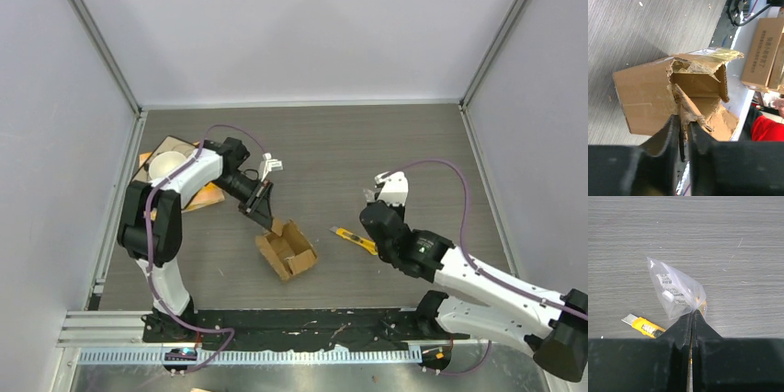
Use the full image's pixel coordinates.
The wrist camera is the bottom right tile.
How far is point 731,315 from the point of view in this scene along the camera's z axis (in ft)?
1.007

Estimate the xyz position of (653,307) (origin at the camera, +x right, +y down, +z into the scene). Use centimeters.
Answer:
(-6.2, 2.5, 30.5)

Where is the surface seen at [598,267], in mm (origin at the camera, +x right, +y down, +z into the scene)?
(-172, -52, 323)

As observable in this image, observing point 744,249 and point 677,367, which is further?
point 744,249

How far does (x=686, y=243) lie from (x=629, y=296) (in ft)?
0.528

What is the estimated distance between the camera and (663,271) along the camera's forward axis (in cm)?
13.7

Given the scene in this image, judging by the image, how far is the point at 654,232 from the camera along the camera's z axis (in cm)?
35.0

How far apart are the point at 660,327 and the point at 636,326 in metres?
0.042

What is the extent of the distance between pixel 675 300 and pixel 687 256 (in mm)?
217

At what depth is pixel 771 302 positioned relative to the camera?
31.8 cm

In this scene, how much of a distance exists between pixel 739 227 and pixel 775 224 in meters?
0.092

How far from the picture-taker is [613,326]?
29.3cm

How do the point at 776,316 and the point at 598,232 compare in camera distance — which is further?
the point at 598,232

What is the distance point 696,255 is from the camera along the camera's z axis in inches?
13.35

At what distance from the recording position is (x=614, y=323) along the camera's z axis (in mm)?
295

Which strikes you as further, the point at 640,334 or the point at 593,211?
the point at 593,211

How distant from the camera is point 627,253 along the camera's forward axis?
1.094 ft

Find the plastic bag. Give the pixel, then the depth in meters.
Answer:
(678,287), 0.135 meters
